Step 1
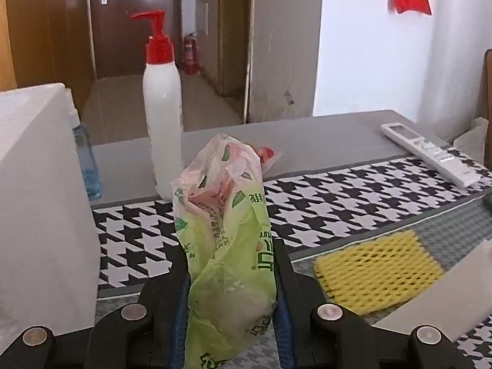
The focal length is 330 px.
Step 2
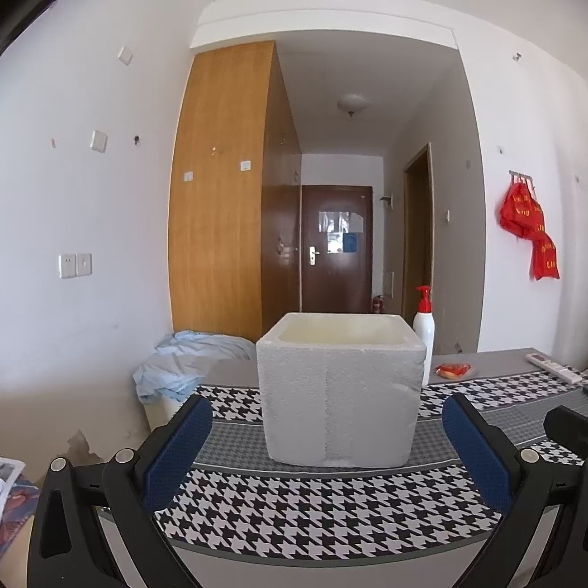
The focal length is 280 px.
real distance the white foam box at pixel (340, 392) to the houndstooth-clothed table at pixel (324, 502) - 128 millimeters
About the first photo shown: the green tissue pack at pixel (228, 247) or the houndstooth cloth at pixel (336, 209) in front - The green tissue pack
